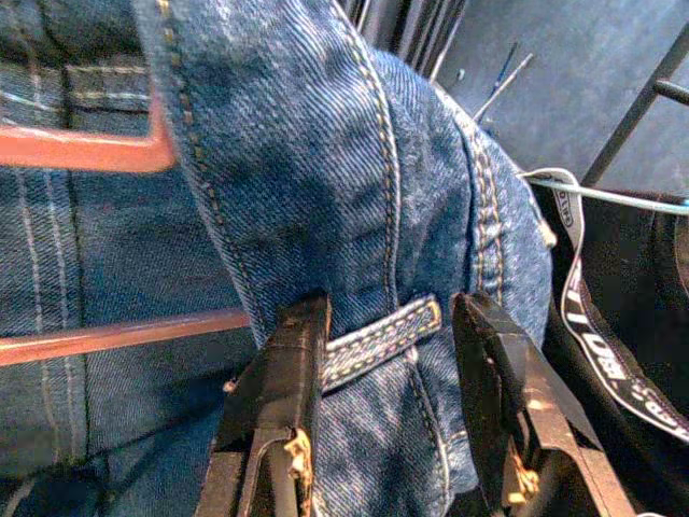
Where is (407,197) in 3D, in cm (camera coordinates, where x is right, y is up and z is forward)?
(1.6, 1.4, 11.1)

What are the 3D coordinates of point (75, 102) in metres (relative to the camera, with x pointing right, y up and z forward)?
(-0.068, 0.038, 0.110)

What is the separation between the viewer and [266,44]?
85 mm

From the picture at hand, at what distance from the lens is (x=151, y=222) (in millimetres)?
129

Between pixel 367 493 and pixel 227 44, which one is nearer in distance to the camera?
pixel 227 44

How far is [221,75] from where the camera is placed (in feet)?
0.275

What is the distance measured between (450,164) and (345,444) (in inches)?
3.08

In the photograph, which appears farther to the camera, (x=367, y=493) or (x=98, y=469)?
(x=98, y=469)

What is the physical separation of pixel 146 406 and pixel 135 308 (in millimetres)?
49

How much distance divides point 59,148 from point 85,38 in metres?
0.033

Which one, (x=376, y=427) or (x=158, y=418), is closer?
(x=376, y=427)

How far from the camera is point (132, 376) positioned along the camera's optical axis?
0.159m

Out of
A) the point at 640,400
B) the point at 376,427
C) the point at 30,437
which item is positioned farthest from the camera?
the point at 640,400

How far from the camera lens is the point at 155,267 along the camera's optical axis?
0.442ft

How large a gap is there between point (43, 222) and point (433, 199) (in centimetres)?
11.0

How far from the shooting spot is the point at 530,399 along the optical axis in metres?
0.069

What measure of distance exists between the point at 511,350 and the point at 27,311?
0.135 m

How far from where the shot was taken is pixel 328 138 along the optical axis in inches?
3.70

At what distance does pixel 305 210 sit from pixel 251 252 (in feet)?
0.051

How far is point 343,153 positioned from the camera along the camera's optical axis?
9.7cm

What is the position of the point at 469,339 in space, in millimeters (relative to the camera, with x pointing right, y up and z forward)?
(27, -19, 94)

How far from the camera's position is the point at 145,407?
6.51 inches

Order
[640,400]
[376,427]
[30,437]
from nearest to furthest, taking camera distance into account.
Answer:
[376,427]
[30,437]
[640,400]
